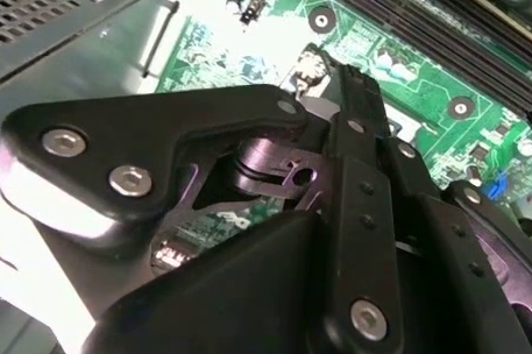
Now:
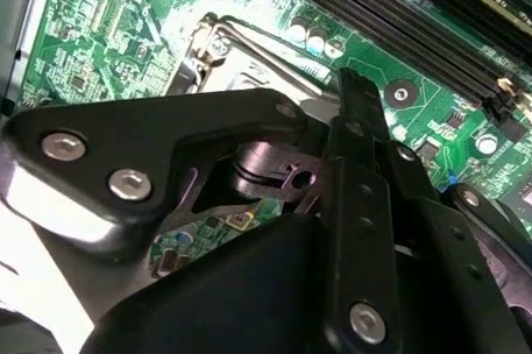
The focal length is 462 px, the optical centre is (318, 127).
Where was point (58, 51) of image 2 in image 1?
[185, 72]
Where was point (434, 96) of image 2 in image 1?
[487, 109]
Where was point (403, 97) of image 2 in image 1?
[462, 110]
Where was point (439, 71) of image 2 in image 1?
[493, 91]
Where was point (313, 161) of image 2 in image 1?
moved
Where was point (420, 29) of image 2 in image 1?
[480, 58]
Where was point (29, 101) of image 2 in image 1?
hidden
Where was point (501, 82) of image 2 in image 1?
out of view
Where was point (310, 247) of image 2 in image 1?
on the gripper
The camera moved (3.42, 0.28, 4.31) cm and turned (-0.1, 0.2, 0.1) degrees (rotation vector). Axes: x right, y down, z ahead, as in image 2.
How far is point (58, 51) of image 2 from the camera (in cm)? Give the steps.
In image 1: (185, 72)
Lens distortion: small
Corrected for the turn = (185, 72) rotated by (0.1, -0.2, -0.1) degrees = (183, 71)
Disparity in x = 183 − 58 = 125 px
Pixels from centre = 183 − 318 = -135 px
Depth = (focal length × move right − pixels from centre × move ahead) ÷ disparity = (462 × 3.42 − (-135) × 4.31) ÷ 125 = (1580.04 − (-581.85)) ÷ 125 = 2161.89 ÷ 125 = 17.3 cm
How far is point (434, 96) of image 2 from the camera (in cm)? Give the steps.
In image 1: (487, 109)
Lens distortion: small
Corrected for the turn = (487, 109) rotated by (0.1, -0.2, -0.1) degrees = (485, 108)
Disparity in x = 485 − 434 = 51 px
Pixels from centre = 485 − 318 = 167 px
Depth = (focal length × move right − pixels from centre × move ahead) ÷ disparity = (462 × 3.42 − 167 × 4.31) ÷ 51 = (1580.04 − 719.77) ÷ 51 = 860.27 ÷ 51 = 16.9 cm
